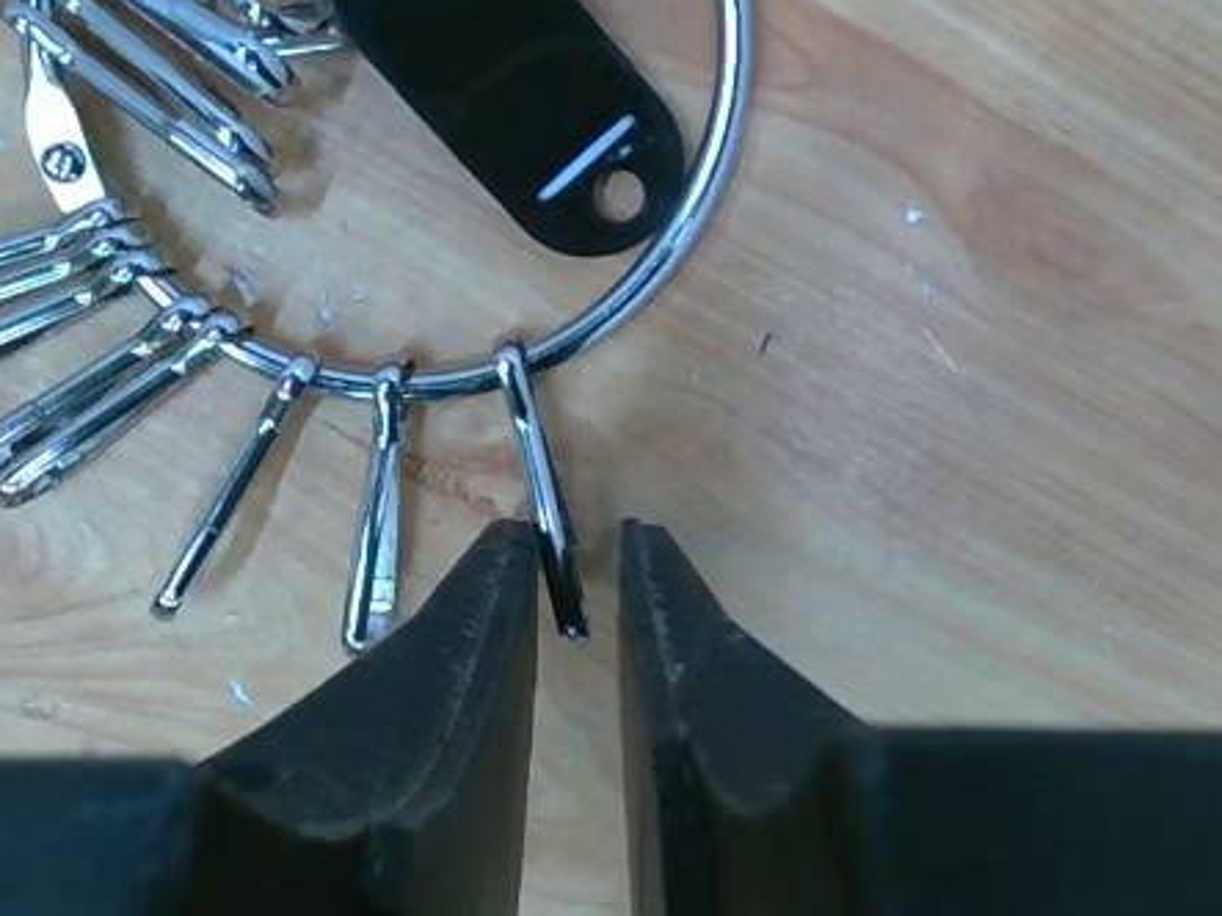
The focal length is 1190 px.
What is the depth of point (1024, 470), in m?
0.150
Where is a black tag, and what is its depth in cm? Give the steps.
Location: (503, 59)
Opposite edges: (434, 134), (581, 0)
Apparent size = √((581 − 434)² + (134 − 0)²) = 199 px
True size ≈ 2.2 cm
Depth = focal length × true size ÷ apparent size = 1190 × 2.2 ÷ 199 = 13.2 cm
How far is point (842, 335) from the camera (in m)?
0.146
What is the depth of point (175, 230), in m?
0.145
